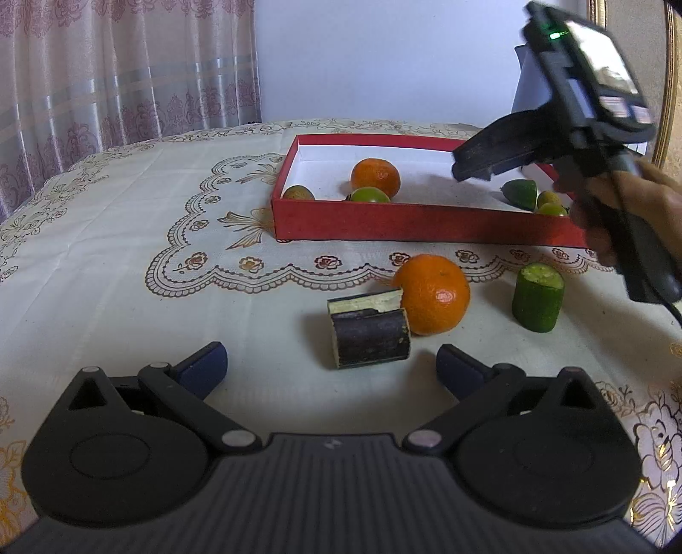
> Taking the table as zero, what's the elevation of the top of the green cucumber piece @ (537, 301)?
approx. 3.0 centimetres
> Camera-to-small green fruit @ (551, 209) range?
approx. 22.7 centimetres
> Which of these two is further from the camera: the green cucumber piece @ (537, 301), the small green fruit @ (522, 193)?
the small green fruit
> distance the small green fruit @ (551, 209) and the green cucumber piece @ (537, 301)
approx. 12.6 centimetres
